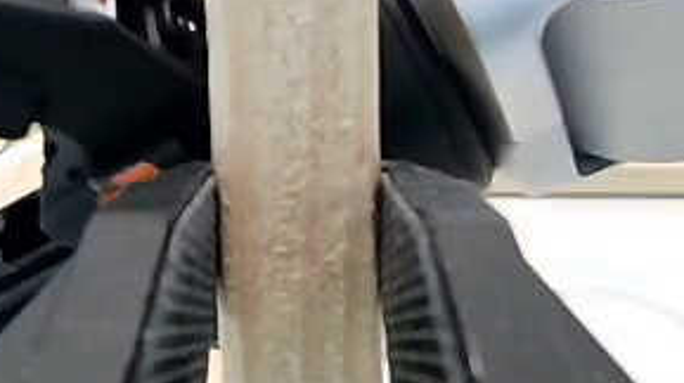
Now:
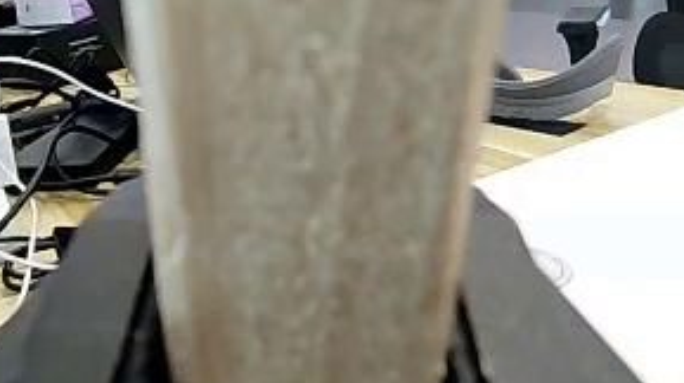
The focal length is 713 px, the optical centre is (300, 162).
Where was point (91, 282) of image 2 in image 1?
on the gripper
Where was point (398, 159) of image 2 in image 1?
moved
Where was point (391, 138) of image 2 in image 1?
moved
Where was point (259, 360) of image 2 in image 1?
moved
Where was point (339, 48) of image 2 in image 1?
moved
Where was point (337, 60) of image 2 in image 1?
moved
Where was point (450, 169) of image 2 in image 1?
moved
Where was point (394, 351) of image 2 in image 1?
moved
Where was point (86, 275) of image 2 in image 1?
on the gripper
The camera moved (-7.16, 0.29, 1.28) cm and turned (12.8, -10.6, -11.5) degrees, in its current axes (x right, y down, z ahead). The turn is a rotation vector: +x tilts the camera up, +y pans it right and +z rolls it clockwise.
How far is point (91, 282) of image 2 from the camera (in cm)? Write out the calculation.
In image 1: it moves with the camera, so can't triangulate
Estimated depth ≈ 6.9 cm
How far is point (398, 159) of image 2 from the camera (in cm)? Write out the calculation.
In image 1: it moved, so can't triangulate
Estimated depth ≈ 5.3 cm
